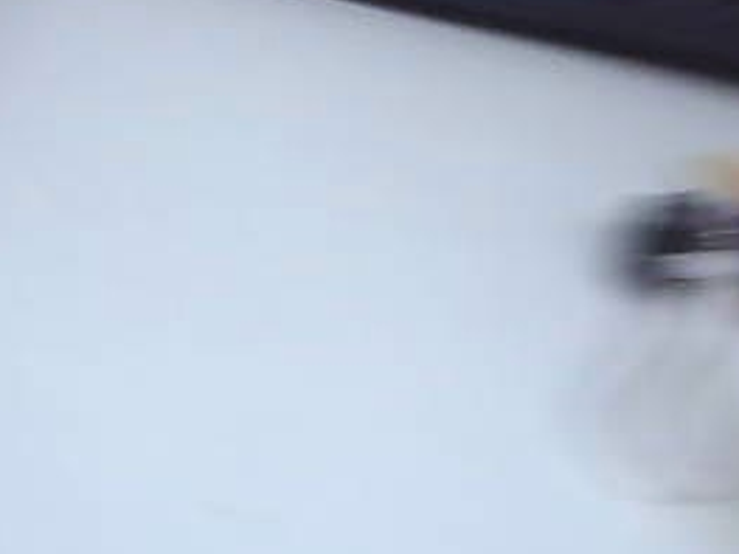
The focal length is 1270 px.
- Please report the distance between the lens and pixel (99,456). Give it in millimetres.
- roughly 234 millimetres
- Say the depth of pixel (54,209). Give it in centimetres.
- roughly 29.6 centimetres
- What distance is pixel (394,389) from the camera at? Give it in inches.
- roughly 10.8 inches
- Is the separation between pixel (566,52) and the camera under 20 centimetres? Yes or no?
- no
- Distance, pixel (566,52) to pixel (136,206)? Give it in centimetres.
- roughly 20.4 centimetres
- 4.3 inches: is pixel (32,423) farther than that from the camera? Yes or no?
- yes
